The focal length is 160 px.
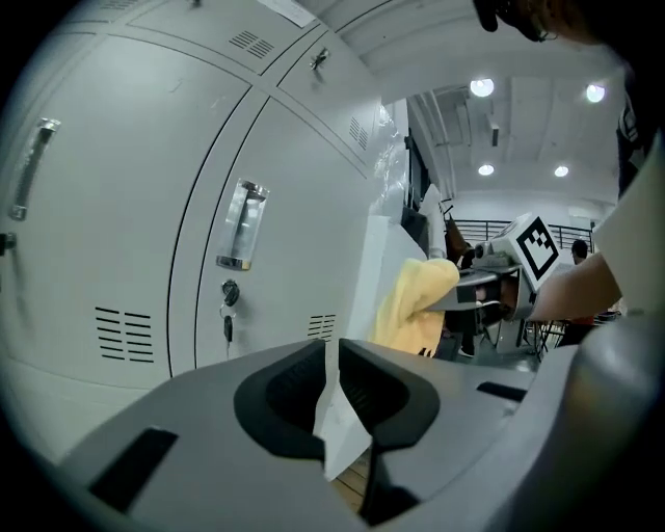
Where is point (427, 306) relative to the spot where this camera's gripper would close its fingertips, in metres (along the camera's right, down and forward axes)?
(0.095, -0.009, 0.041)

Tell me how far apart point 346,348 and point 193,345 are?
182 mm

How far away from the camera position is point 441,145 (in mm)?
3012

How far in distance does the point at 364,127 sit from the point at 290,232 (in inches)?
13.82

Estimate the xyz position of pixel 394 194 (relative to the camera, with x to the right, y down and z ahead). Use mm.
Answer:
(286, -320, 658)

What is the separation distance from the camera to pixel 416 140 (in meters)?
2.96

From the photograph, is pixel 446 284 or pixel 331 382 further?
pixel 331 382

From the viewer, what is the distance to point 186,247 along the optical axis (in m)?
0.13

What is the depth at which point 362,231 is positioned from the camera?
1.140ft

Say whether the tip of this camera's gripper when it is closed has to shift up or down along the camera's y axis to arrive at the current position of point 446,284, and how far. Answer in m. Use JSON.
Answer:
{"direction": "up", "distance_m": 0.034}

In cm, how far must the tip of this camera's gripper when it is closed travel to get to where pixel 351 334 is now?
26.5

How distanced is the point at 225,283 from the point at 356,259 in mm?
256

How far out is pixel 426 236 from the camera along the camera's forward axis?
0.94 meters

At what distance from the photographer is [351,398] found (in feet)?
0.29

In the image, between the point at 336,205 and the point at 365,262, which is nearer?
the point at 336,205

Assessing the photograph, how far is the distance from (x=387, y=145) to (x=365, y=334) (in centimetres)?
75.0

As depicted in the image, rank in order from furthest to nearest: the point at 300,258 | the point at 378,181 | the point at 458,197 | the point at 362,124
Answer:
the point at 458,197, the point at 378,181, the point at 362,124, the point at 300,258

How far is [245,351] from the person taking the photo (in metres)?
0.19

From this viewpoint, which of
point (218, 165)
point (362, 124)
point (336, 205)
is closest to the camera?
point (218, 165)

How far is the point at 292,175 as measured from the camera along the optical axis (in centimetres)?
20.8

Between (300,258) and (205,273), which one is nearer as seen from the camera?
(205,273)

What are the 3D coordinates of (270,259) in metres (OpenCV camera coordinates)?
(-0.082, -0.007, 0.202)

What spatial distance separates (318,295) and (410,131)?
4409mm

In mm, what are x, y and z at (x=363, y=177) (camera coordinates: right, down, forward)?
(72, -202, 333)

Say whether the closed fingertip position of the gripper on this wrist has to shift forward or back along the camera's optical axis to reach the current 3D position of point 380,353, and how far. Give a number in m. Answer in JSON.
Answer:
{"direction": "back", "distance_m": 0.029}

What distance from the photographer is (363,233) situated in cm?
35.0

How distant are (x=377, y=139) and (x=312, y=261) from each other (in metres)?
0.41
